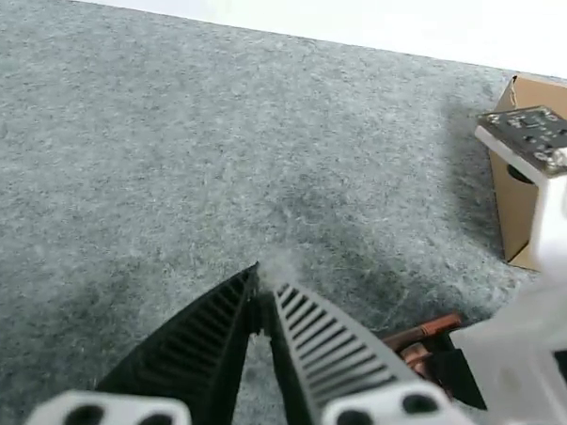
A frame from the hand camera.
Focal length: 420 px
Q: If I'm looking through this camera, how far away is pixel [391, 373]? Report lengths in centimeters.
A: Approximately 8.5 cm
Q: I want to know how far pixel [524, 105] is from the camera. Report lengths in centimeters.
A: Approximately 35.1 cm
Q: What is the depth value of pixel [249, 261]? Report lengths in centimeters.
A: Approximately 26.3 cm
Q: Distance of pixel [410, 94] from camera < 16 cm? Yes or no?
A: No
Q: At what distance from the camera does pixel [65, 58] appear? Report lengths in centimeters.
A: Approximately 39.1 cm
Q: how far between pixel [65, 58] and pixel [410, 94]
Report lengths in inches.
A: Approximately 12.7 in
